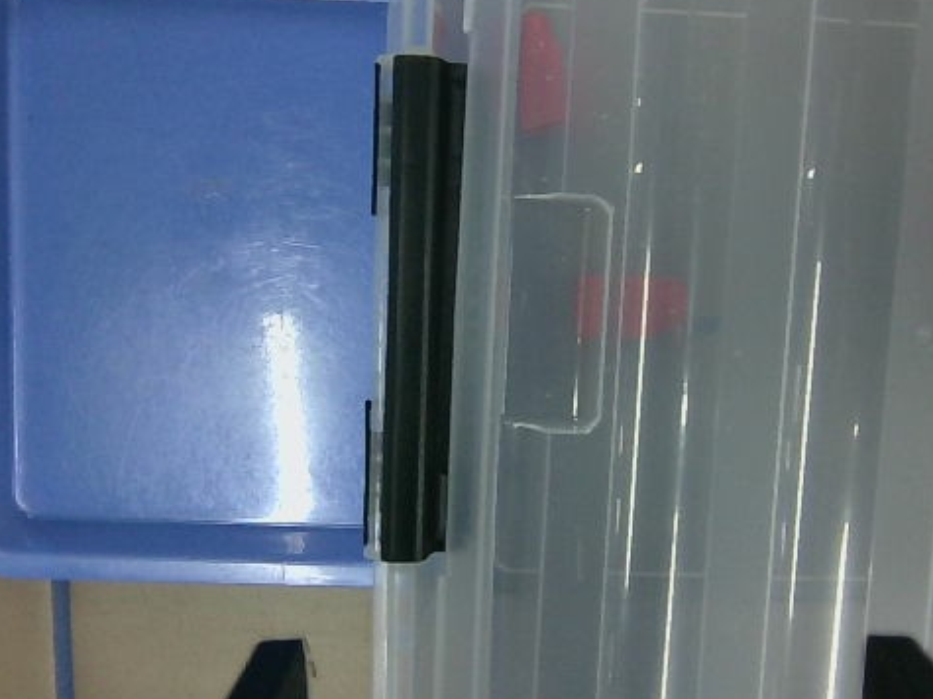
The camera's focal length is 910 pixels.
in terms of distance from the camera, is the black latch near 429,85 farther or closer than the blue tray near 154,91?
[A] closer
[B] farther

[A]

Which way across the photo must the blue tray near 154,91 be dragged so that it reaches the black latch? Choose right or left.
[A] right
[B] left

[A]

